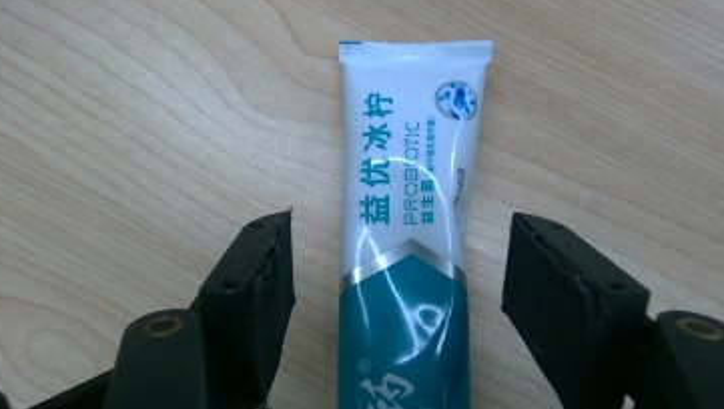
Comparing point (538, 341) and point (484, 331), the smaller distance from the camera belongs to point (538, 341).
Point (65, 9) is at a depth of 14.9 cm.
Point (9, 385) sits deeper in the scene than point (213, 315), by 5.7 cm.
The camera is separated from point (476, 97) by 12.4 cm.
Measured in 3D, the distance from point (556, 99) to point (213, 315) is 12.3 cm.
